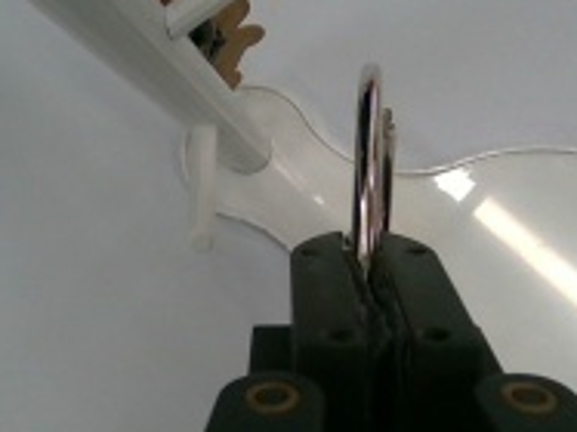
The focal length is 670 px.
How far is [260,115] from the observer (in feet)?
0.956

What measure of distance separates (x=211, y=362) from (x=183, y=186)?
79 mm

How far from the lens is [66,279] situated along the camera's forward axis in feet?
1.004

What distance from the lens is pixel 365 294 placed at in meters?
0.102

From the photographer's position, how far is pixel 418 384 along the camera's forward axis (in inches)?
3.05

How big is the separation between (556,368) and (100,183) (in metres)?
0.211

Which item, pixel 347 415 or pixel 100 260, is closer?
pixel 347 415

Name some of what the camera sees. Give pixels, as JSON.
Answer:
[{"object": "polished metal key ring", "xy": [368, 149]}]

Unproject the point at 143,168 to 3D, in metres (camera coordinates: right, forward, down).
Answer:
(-0.065, 0.306, -0.021)

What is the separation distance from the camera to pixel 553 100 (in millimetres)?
277

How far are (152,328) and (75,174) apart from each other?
0.080 metres

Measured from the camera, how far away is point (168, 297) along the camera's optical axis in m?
0.296

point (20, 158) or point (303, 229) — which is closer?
point (303, 229)

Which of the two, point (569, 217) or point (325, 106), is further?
point (325, 106)

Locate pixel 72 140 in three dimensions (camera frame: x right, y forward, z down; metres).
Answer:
(-0.100, 0.314, -0.035)

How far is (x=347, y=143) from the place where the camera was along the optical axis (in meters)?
0.289

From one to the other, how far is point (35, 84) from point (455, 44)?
19.3 cm

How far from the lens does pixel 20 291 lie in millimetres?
309
